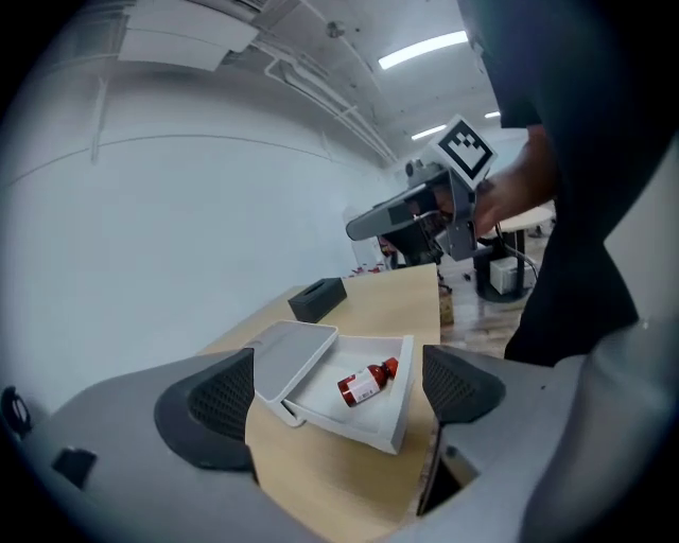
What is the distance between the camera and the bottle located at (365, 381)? 20.7 cm
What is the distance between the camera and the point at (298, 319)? 60.8 cm
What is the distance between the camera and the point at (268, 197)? 121.4 cm
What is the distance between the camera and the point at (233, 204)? 95.8 cm
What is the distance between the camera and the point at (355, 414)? 19.2 cm
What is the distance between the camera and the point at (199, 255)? 75.4 cm
